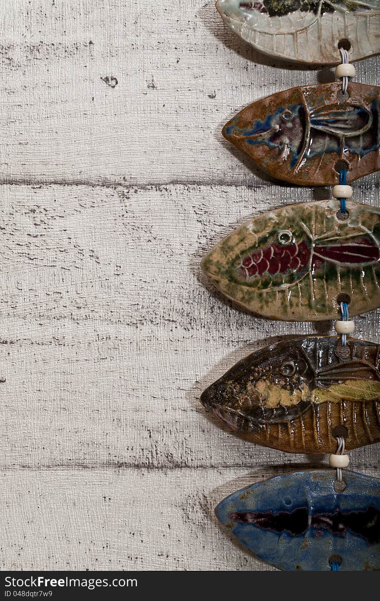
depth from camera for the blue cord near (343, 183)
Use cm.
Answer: 41.0 centimeters.
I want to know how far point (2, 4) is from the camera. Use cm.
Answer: 42.5 centimeters.
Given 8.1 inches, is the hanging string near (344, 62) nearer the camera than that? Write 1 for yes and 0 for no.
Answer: 0
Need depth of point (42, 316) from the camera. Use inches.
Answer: 16.6 inches.
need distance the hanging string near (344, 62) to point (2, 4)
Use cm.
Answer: 18.4 centimeters.
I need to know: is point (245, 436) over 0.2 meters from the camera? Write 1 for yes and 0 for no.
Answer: 1
